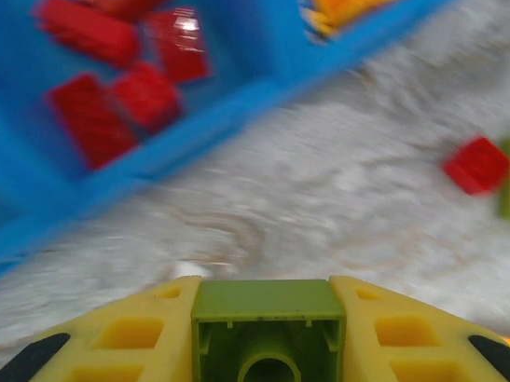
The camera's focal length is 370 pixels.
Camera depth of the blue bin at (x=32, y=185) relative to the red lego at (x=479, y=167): closer.
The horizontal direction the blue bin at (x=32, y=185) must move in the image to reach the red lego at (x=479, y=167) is right.
